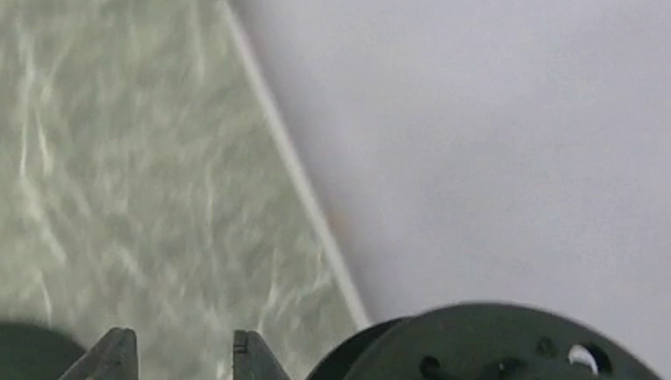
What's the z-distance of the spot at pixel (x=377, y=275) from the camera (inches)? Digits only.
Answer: 18.6
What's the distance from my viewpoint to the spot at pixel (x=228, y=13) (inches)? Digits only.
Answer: 18.4
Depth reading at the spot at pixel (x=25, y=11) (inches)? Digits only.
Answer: 15.6
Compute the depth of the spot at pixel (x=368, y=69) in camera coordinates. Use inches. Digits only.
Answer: 17.1
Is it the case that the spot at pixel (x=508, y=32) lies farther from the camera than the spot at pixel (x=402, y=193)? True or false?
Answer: false
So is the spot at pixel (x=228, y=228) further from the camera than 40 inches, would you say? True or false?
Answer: false
